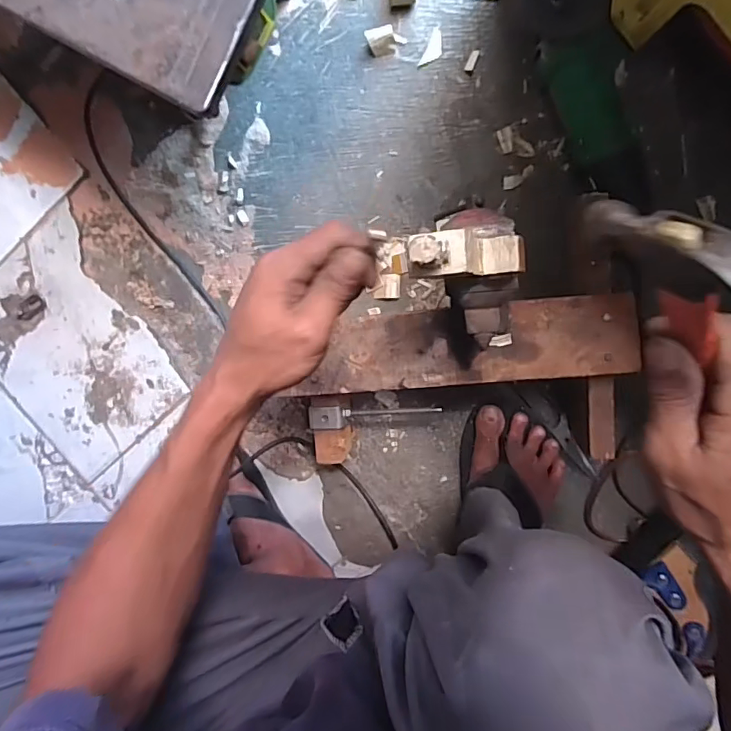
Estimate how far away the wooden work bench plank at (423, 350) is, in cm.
51.4
